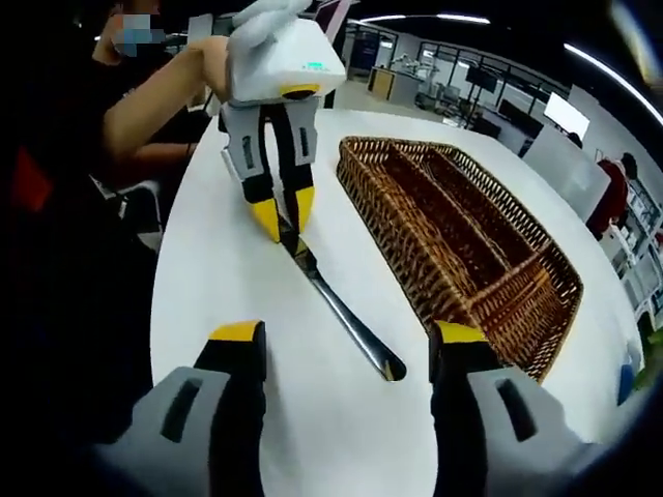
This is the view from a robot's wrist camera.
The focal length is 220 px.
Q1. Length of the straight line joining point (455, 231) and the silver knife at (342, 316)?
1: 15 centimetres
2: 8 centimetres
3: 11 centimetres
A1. 1

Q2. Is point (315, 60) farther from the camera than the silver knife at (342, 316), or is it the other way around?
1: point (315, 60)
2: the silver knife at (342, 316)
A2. 2

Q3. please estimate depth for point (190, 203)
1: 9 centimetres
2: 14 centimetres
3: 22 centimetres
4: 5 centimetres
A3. 3

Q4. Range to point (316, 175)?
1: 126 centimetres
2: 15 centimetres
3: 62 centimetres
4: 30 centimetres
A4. 4

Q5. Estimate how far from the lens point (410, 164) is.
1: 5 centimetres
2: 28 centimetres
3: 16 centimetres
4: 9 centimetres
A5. 2

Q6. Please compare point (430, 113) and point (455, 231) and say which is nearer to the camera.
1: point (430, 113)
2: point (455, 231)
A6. 2

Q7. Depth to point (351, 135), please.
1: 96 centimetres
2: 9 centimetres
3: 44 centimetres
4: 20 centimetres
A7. 3

